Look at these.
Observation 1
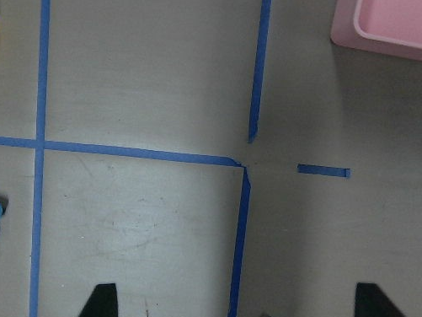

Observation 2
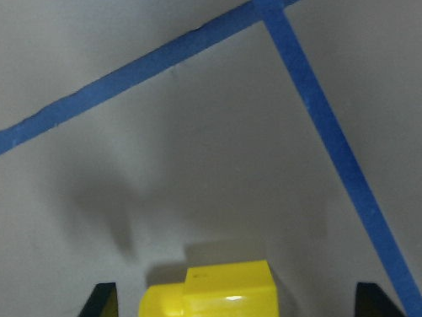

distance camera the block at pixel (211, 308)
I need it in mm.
158 mm
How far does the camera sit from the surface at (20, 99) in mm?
178 mm
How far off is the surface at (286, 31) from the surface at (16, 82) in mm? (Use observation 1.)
307 mm
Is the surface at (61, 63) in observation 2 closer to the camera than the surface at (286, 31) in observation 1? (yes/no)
Yes
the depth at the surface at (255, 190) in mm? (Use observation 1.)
454 mm
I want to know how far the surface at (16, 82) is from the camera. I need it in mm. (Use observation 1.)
438 mm
